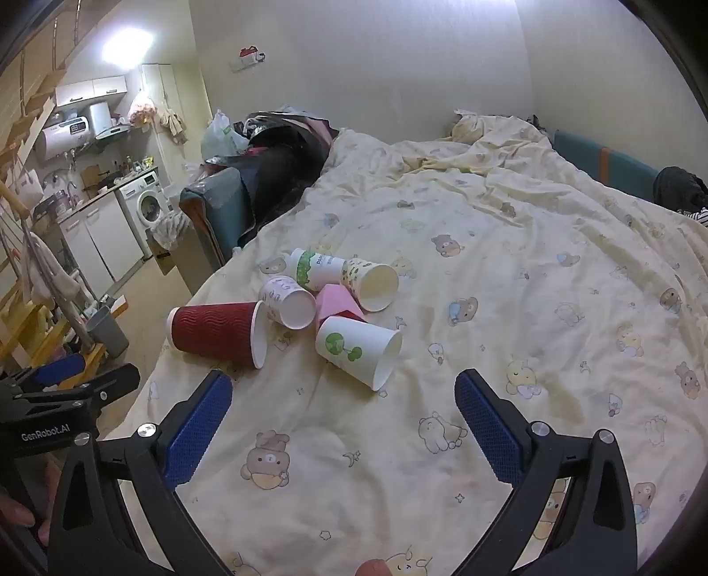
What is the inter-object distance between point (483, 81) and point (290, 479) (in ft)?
6.239

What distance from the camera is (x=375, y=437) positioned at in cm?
24.8

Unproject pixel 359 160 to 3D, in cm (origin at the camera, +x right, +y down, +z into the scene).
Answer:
(6.4, -52.8, 98.2)

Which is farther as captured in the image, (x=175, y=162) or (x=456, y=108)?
(x=175, y=162)

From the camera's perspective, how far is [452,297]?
382 millimetres

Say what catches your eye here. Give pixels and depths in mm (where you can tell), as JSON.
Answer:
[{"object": "ceiling light", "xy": [128, 44]}, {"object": "room beneath plain cream walls", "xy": [376, 66], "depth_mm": 1143}, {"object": "pale yellow bear-print duvet", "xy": [508, 275], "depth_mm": 380}]

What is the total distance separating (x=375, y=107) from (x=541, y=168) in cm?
98.9

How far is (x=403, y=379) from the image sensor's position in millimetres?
298

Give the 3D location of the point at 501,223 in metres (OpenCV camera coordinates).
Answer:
(0.362, -0.162, 0.535)

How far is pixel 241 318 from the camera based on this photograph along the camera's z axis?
0.997 ft

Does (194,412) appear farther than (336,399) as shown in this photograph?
No

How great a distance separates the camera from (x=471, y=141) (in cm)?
101.7

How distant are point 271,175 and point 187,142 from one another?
280.2 centimetres

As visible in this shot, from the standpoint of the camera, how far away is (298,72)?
1.188 metres

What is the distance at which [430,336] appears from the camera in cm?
33.9

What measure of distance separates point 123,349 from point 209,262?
3.766 feet

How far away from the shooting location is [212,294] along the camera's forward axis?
16.45 inches

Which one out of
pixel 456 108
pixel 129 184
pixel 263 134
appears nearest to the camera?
pixel 263 134
